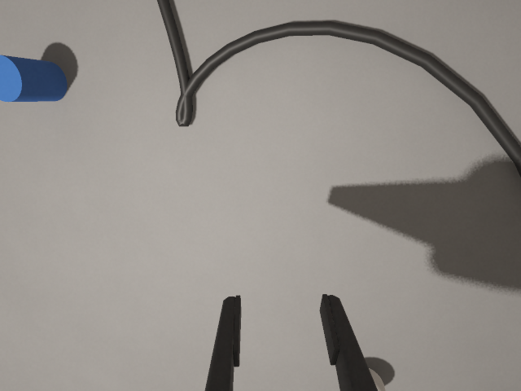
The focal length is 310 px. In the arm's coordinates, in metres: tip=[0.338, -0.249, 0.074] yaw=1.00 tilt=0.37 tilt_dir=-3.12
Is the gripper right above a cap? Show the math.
Cap: pixel (30, 80)
Spot straight below the gripper: (297, 224)
Error right in the image ≈ -0.147 m
Error up in the image ≈ 0.084 m
Image right, in the arm's axes = (cos(yaw), sin(yaw)) = (cos(1.00), sin(1.00)) = (0.540, 0.841)
Image up, in the arm's axes = (-sin(yaw), cos(yaw)) = (-0.841, 0.540)
Move = error right × image right + error up × image up = -0.147 × (0.540, 0.841) + 0.084 × (-0.841, 0.540) = (-0.150, -0.078) m
New position = tip + move = (0.338, -0.249) + (-0.150, -0.078) = (0.188, -0.327) m
Length of the move = √((-0.150)² + (-0.078)²) = 0.169 m
Lined up (within 0.02 m)? 0.169 ≥ 0.02, so no
